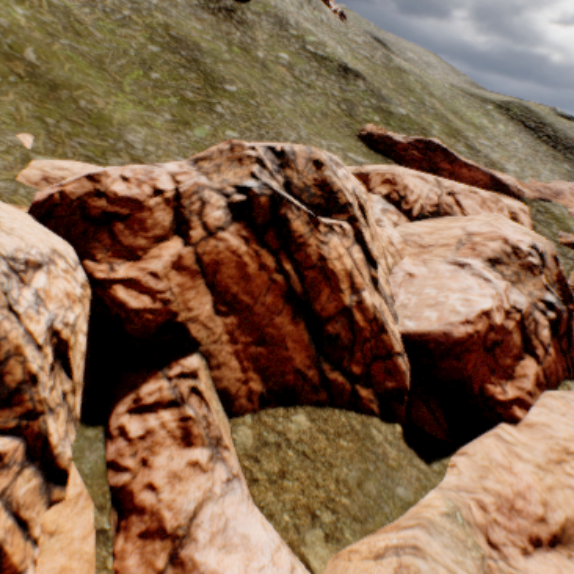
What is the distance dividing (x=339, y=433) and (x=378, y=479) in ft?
6.84

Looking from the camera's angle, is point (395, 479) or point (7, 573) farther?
point (395, 479)

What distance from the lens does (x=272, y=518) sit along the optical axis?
57.8 feet

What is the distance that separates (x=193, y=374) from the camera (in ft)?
59.1

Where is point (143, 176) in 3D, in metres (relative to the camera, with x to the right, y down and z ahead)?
(-5.83, -4.61, 20.02)

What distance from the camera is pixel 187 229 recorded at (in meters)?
19.6

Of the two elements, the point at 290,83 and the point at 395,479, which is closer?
the point at 395,479

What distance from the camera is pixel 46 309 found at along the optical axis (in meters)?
14.6

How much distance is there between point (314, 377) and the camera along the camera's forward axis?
2124 centimetres

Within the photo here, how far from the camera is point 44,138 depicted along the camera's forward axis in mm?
25290

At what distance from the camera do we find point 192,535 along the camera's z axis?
1527 cm

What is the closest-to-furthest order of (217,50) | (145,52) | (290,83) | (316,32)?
1. (145,52)
2. (217,50)
3. (290,83)
4. (316,32)

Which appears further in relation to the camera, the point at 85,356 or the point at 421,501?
the point at 421,501

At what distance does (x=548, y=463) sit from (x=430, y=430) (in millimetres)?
4793

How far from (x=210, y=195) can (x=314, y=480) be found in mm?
11264

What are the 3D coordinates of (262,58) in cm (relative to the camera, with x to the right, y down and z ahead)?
(-246, -2316, 4748)

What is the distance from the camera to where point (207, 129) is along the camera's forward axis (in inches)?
1314

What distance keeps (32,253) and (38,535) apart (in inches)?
290

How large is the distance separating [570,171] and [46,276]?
6764cm

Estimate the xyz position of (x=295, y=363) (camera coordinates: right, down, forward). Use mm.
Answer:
(362, 2821, 20874)

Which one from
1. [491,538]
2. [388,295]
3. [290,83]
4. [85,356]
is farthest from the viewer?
[290,83]

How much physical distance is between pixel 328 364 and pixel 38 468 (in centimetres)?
1115

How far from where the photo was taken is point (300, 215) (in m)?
21.3
